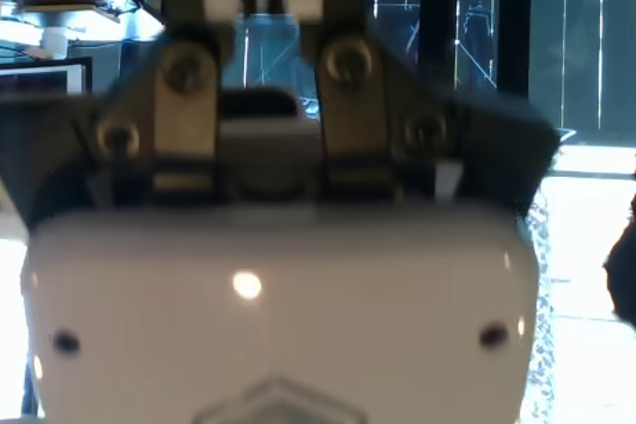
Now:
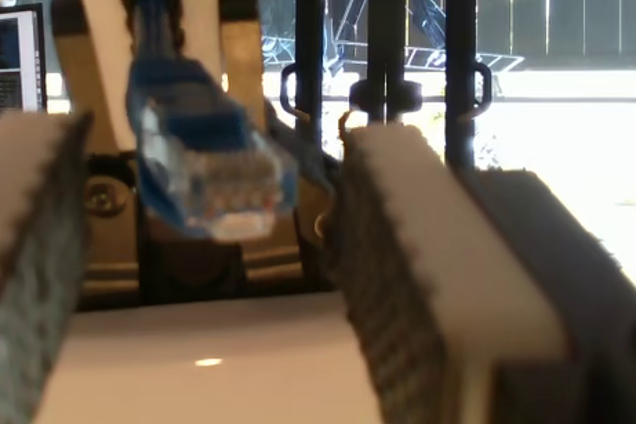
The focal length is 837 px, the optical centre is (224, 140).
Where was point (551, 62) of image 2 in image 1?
[605, 137]
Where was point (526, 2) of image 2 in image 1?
[577, 75]
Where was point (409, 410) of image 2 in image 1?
on the gripper
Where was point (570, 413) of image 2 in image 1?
on the gripper
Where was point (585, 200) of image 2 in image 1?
out of view
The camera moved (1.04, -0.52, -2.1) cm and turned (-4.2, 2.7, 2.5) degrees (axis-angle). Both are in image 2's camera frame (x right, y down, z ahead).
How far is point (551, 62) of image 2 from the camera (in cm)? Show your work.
Match in image 1: (605, 137)
Lens distortion: small
With the camera's turn undone = (605, 137) rotated by (4.2, -2.7, -2.5) degrees = (558, 61)
Disparity in x = 558 − 551 = 7 px, too small to triangulate
Estimated depth ≈ 301.5 cm
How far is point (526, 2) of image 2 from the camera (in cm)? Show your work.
Match in image 1: (577, 75)
Lens distortion: small
With the camera's turn undone = (577, 75) rotated by (4.2, -2.7, -2.5) degrees = (530, 0)
Disparity in x = 530 − 526 = 4 px, too small to triangulate
Estimated depth ≈ 298.1 cm
